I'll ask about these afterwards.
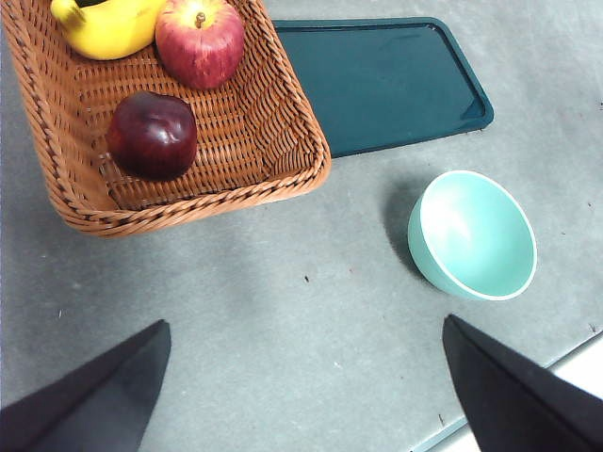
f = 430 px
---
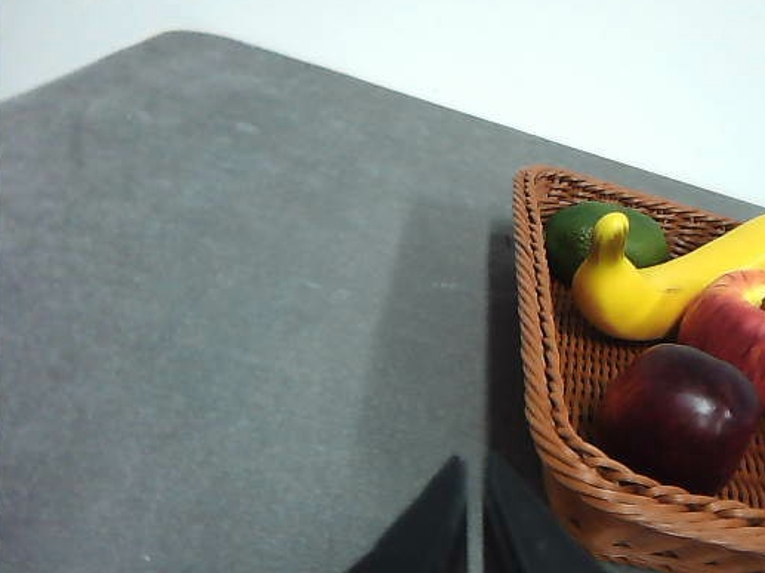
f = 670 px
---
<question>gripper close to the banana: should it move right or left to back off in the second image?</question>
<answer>left</answer>
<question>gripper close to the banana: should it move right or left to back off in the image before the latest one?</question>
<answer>right</answer>
